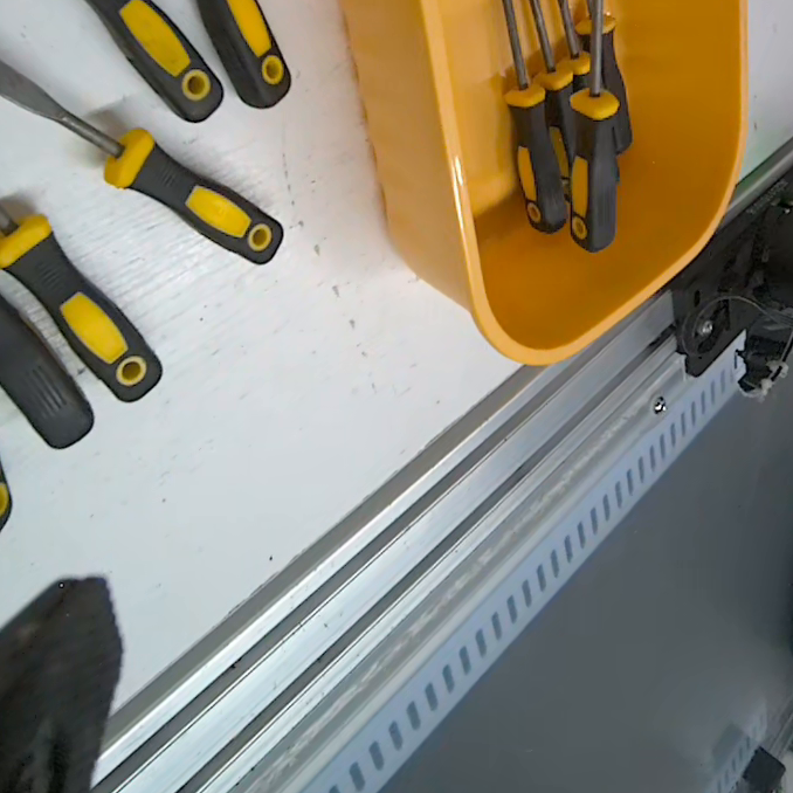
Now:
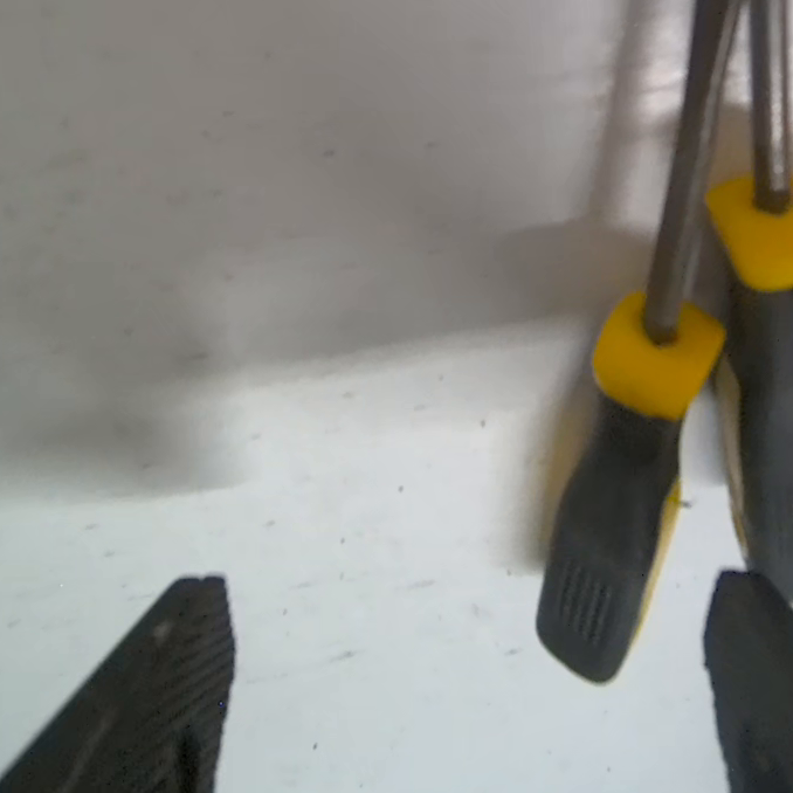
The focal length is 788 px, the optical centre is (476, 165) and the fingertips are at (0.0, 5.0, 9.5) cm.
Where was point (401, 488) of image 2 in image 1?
out of view
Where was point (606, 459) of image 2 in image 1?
out of view
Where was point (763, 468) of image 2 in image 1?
[8, 377]
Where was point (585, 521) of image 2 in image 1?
out of view
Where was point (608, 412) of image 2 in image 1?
out of view
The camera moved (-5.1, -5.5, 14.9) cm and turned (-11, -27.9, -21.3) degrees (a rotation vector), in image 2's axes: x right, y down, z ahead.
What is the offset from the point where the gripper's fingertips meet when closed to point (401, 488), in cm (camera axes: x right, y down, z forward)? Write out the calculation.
Same point in image 1: out of view, so can't triangulate
Depth by eye ≈ 11.2 cm
Right of the camera ≈ -1.1 cm
Down from the camera ≈ 4.3 cm
Offset = (right, down, depth) − fingertips = (-1.1, 4.3, 11.2) − (0.0, 5.0, 9.5) = (-1.1, -0.7, 1.7) cm
Between the fingers? no
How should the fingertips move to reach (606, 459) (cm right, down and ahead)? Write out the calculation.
Same point in image 1: out of view, so can't triangulate
Depth by eye ≈ 9.4 cm
Right of the camera ≈ 1.6 cm
Down from the camera ≈ 3.3 cm
Offset = (right, down, depth) − fingertips = (1.6, 3.3, 9.4) − (0.0, 5.0, 9.5) = (1.6, -1.7, -0.1) cm
Between the fingers? maybe
